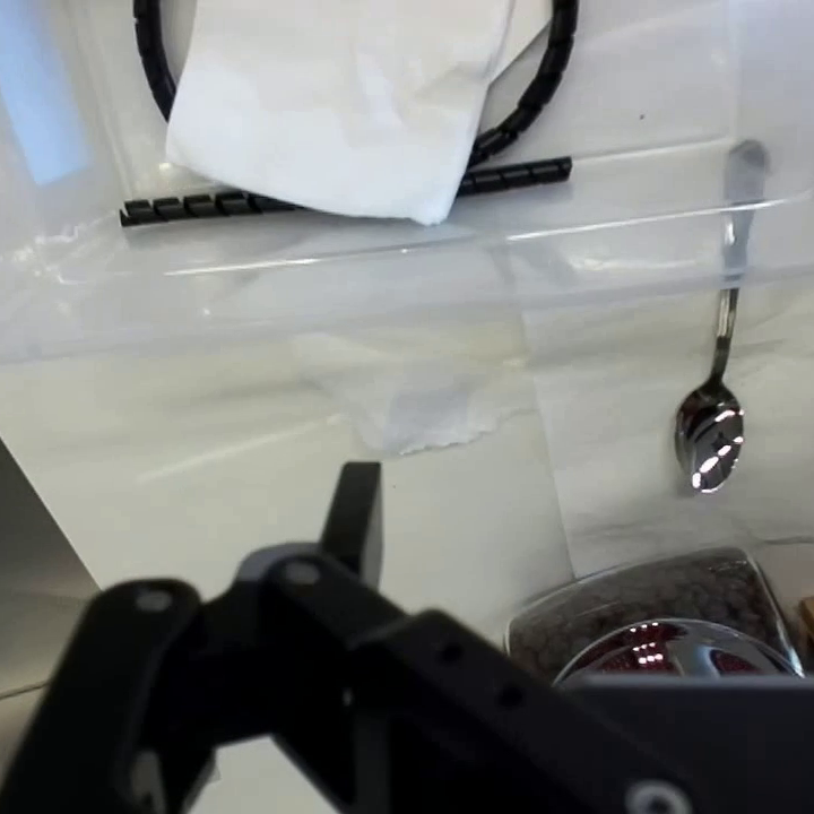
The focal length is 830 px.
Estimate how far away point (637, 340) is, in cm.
40.8
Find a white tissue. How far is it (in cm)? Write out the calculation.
Position in the image: (349, 107)
Edges: (182, 77), (480, 114)
Size in the image = sqrt((480 - 182)^2 + (114 - 77)^2) = 300 px
Actual size ≈ 12.4 cm
Distance from the camera = focal length * actual size / size in the image = 830 * 12.4 / 300 = 34.3 cm
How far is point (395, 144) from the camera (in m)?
0.350
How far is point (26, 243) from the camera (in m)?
0.378
